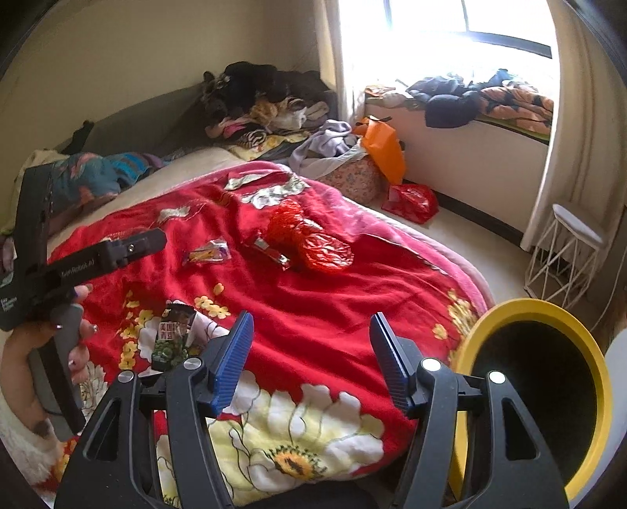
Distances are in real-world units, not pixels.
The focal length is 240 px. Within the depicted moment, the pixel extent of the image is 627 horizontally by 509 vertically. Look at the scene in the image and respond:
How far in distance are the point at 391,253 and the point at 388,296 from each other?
7.9 centimetres

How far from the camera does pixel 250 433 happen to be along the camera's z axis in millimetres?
149

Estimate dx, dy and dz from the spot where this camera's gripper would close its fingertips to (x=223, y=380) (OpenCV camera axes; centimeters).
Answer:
(-3.4, 1.0, -5.2)

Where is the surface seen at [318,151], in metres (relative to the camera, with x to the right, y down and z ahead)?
(0.038, -0.674, 1.427)

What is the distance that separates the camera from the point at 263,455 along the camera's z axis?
131mm

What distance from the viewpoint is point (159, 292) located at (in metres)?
0.27

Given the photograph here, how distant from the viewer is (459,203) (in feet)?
4.44

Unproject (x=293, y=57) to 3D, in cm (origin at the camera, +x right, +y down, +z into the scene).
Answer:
(-20.0, -218.0, 194.9)

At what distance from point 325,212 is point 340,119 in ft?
5.29

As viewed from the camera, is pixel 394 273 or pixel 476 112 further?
pixel 476 112

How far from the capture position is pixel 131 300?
0.29m

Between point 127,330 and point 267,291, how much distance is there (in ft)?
0.68

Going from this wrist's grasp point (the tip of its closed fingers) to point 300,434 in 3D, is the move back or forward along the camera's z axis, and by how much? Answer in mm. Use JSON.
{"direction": "forward", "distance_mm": 21}

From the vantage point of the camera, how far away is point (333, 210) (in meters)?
0.42

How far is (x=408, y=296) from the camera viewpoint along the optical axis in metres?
0.26

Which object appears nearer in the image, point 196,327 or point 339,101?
point 196,327

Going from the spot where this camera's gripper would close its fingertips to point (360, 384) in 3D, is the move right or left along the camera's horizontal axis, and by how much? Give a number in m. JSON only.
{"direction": "right", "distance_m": 0.041}

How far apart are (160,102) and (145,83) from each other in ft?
1.08

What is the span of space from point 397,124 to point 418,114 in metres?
0.20

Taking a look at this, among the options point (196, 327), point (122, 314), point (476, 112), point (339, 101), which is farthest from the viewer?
point (339, 101)

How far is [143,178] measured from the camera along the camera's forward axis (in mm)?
1214

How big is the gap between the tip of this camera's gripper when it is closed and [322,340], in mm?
104

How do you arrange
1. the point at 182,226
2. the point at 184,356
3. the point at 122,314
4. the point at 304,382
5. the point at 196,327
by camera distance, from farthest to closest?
the point at 182,226 → the point at 122,314 → the point at 196,327 → the point at 184,356 → the point at 304,382

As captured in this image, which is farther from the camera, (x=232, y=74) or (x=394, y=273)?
(x=232, y=74)

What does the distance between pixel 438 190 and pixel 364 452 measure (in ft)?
5.44

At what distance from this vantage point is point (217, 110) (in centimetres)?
137.0

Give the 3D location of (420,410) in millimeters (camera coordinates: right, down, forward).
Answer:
(36, 52, 63)
